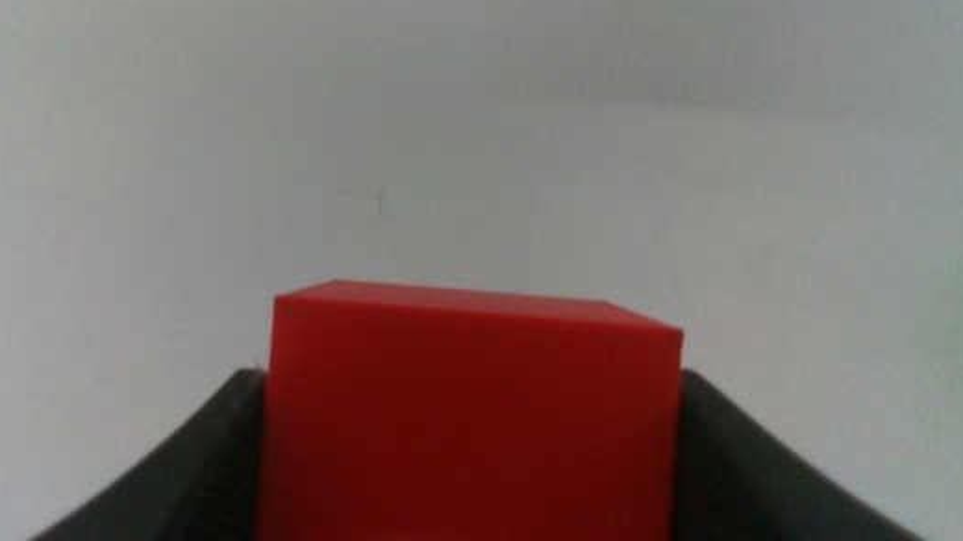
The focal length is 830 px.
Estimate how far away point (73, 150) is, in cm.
26.1
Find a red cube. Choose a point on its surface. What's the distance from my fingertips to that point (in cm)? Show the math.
Where the fingertips would meet: at (450, 437), depth ≈ 11.9 cm
Red cube: at (471, 408), depth ≈ 10.3 cm
Ahead = object depth − fingertip depth = 10.3 − 11.9 = -1.6 cm
Right of the fingertips ≈ 0.2 cm
Down from the fingertips ≈ -0.8 cm
Distance = √(ahead² + right² + down²) = √((-1.6)² + 0.2² + (-0.8)²) = 1.8 cm
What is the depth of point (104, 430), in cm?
25.3
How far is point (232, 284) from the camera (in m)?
0.261
